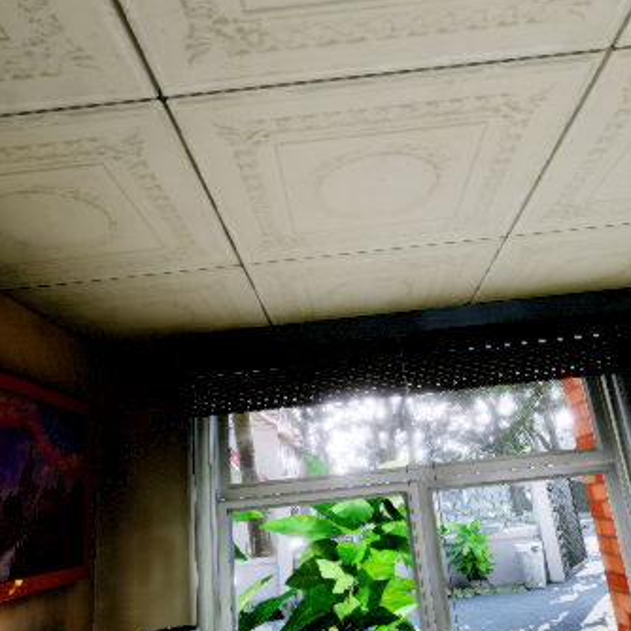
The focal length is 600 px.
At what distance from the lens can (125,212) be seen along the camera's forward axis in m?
1.82

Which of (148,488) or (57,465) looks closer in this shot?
(57,465)

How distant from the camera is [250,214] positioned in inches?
74.9

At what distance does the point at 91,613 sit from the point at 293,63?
104 inches

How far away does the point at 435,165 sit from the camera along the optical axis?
1711mm

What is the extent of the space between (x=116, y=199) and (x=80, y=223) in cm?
20

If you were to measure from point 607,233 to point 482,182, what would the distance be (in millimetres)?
784

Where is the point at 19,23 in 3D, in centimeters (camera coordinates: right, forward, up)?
(-54, 111, 54)

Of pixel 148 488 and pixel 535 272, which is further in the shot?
pixel 148 488

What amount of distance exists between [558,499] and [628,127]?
1673 cm

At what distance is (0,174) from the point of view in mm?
1575

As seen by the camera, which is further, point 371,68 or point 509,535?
point 509,535

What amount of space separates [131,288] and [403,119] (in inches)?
54.2

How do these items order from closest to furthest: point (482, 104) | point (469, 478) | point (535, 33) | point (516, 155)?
1. point (535, 33)
2. point (482, 104)
3. point (516, 155)
4. point (469, 478)

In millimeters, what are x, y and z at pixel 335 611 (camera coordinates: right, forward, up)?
(110, 3316, -1582)

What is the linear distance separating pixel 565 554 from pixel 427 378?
599 inches

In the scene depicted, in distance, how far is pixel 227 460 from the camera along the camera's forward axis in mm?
3055

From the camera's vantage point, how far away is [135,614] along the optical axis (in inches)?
112

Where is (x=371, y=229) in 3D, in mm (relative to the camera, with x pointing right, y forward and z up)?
(195, 2085, 303)

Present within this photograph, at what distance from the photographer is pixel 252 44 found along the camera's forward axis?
1.20 metres

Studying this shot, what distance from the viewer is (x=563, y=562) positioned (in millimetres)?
15130

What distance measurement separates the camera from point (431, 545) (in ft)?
9.41

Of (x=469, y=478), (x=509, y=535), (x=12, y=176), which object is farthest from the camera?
(x=509, y=535)
